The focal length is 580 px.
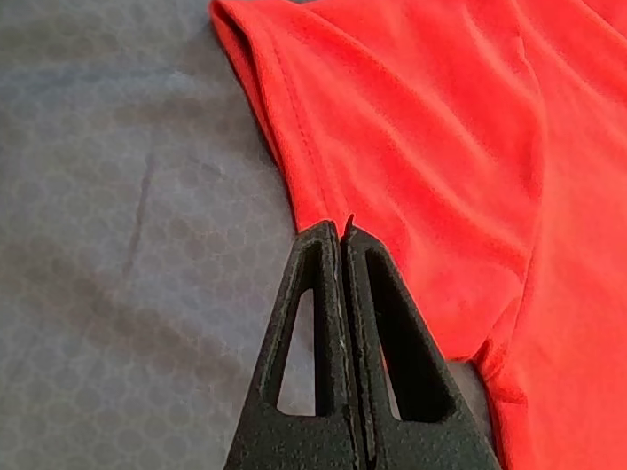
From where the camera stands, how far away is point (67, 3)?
0.174 meters

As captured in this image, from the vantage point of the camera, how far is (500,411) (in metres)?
0.223

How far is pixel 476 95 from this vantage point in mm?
250

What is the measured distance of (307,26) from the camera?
21.0 centimetres

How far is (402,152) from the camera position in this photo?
0.222 meters

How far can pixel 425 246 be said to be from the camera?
8.50 inches

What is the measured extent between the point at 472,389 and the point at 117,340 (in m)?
0.135

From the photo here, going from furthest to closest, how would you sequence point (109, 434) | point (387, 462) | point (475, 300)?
1. point (475, 300)
2. point (109, 434)
3. point (387, 462)

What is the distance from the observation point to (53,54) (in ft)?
0.555

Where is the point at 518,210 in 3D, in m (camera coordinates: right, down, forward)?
(0.086, -0.010, 0.249)

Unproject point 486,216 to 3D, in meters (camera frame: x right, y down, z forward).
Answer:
(0.070, -0.007, 0.238)

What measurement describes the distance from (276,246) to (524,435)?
0.122 metres

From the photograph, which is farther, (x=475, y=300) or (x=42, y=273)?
(x=475, y=300)

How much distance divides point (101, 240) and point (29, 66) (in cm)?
5.5

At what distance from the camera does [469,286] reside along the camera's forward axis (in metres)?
0.221

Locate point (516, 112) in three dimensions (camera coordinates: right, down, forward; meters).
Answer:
(0.088, -0.053, 0.259)

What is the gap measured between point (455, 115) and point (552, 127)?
0.220 feet

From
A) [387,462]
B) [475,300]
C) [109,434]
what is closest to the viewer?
[387,462]

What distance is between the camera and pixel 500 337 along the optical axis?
22.6 cm

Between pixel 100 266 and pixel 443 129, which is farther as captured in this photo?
pixel 443 129

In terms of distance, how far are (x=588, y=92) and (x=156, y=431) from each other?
0.863 feet
